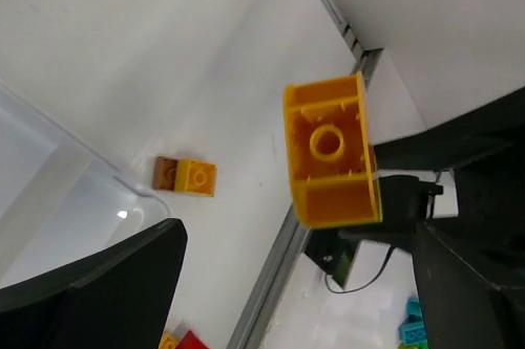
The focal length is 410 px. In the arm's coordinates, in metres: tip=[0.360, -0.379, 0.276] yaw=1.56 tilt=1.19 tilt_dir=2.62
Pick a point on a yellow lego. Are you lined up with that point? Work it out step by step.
Yellow lego: at (332, 159)
Where the gripper would land if it went straight down: (42, 216)
Error right in the picture ≈ 0.015 m
Error up in the picture ≈ 0.027 m
Picture right, in the arm's axes = (cos(yaw), sin(yaw)) = (cos(1.56), sin(1.56)) = (0.011, 1.000)
Picture up, in the arm's axes = (-sin(yaw), cos(yaw)) = (-1.000, 0.011)
Move = error right × picture right + error up × picture up = 0.015 × (0.011, 1.000) + 0.027 × (-1.000, 0.011) = (-0.027, 0.015) m
New position = tip + move = (0.360, -0.379) + (-0.027, 0.015) = (0.333, -0.364) m
Length of the move = √((-0.027)² + 0.015²) = 0.031 m
Lined up (within 0.02 m)? 0.031 ≥ 0.02, so no
